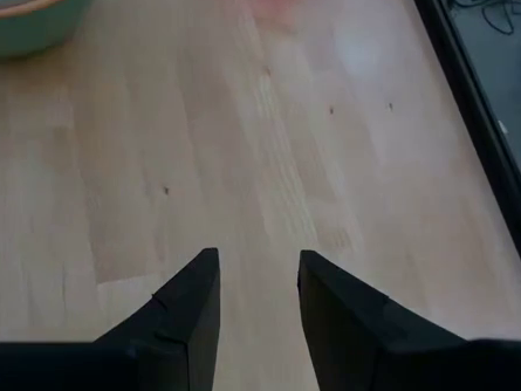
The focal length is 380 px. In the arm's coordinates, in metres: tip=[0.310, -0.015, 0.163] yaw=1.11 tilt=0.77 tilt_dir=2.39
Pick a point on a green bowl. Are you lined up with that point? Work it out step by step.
Green bowl: pixel (9, 36)
Going straight down, the gripper lands at: (166, 315)
Error right in the image ≈ -0.117 m
Error up in the image ≈ 0.163 m
Image right, in the arm's axes = (cos(yaw), sin(yaw)) = (cos(1.11), sin(1.11)) = (0.445, 0.896)
Image up, in the arm's axes = (-sin(yaw), cos(yaw)) = (-0.896, 0.445)
Move = error right · image right + error up · image up = -0.117 · (0.445, 0.896) + 0.163 · (-0.896, 0.445) = (-0.198, -0.032) m
Target = tip + move = (0.310, -0.015) + (-0.198, -0.032) = (0.112, -0.047) m
Distance to move = √((-0.198)² + (-0.032)²) = 0.201 m
Lined up (within 0.02 m)? 0.201 ≥ 0.02, so no
